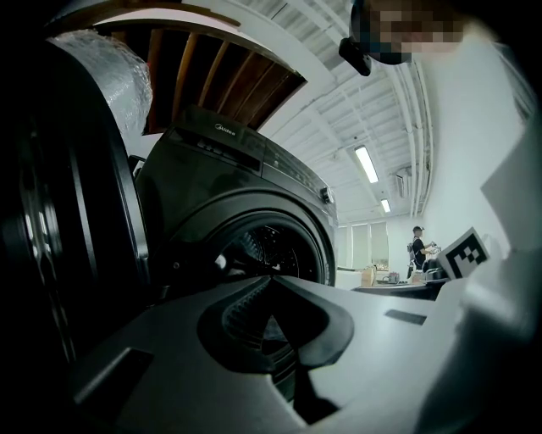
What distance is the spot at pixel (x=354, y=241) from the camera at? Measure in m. About 5.09 m.
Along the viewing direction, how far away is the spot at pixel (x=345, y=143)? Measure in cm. About 198 cm.
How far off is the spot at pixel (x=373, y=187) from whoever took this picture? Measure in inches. About 116 in.
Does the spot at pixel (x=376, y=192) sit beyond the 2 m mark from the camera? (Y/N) Y.
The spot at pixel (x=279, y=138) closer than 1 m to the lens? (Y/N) N.
